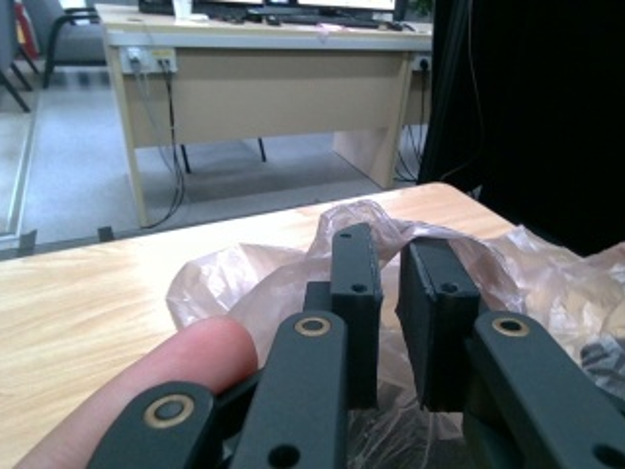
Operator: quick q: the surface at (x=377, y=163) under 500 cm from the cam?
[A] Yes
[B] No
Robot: A
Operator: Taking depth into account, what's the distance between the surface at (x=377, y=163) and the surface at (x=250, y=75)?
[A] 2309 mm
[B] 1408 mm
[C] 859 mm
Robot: C
